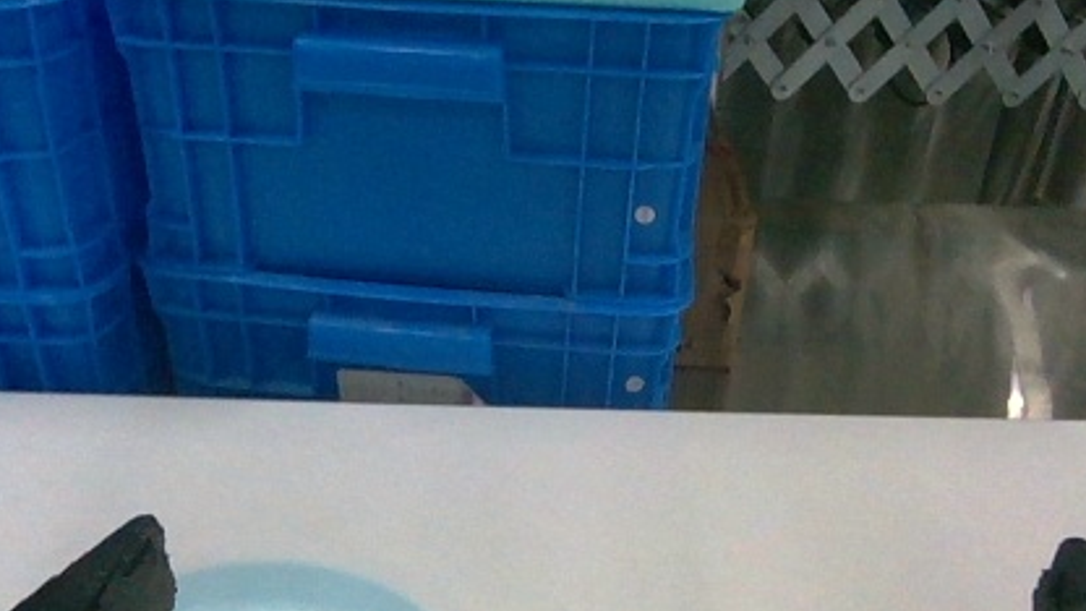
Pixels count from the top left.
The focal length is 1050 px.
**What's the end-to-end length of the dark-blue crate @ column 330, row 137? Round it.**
Looks like 29 cm.

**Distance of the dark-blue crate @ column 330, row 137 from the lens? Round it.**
Roughly 55 cm from the viewpoint.

